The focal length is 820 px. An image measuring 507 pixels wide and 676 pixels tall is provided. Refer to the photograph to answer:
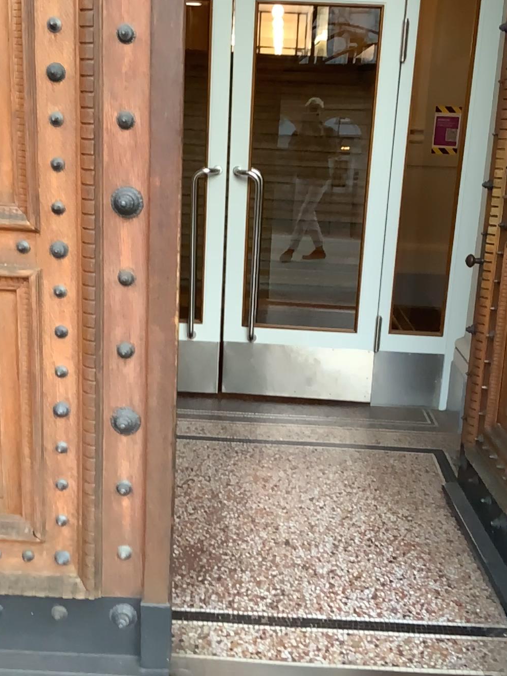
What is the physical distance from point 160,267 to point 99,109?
394mm

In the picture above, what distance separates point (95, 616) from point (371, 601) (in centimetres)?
95

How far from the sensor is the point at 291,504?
3.37 metres

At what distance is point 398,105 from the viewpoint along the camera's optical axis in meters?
4.09

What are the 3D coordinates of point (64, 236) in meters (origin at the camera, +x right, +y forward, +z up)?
(-0.46, 2.01, 0.25)

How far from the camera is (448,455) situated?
3751mm

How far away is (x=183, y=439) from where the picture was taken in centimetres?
391

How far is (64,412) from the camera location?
214 cm

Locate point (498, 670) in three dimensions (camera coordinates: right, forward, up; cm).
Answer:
(72, 241, -97)

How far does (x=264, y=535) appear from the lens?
10.2 feet

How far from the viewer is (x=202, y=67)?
4.16 meters

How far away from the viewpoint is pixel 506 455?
2935mm

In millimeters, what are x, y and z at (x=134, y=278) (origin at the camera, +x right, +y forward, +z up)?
(-291, 1995, 145)

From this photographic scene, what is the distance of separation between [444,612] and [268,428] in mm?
1613

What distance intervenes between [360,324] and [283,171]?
0.92 metres

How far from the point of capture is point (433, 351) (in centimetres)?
446

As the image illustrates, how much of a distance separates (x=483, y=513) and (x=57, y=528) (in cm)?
155

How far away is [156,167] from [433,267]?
2717 millimetres
